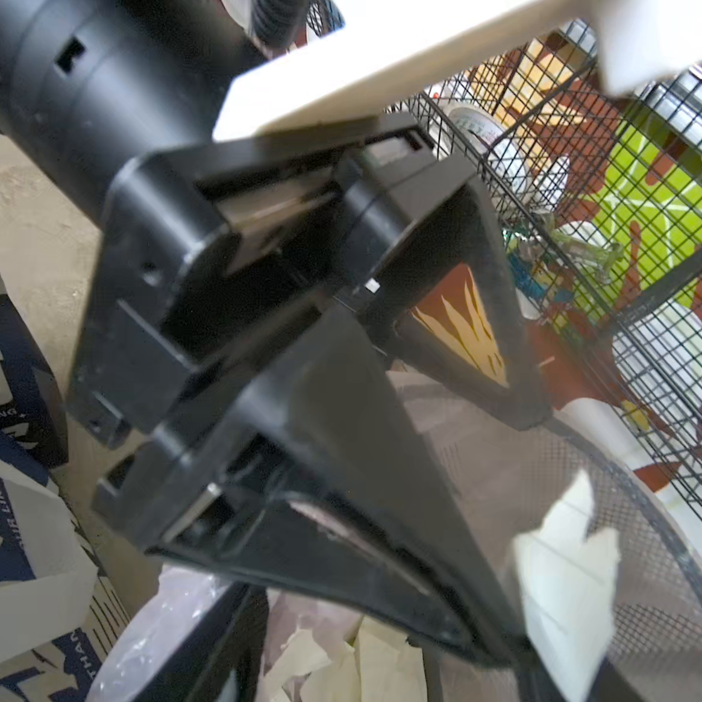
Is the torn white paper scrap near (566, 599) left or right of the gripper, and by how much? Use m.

right by 0.033

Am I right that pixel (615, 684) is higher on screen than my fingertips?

no

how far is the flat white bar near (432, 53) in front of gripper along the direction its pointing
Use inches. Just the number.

0.4

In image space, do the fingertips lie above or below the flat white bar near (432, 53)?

below

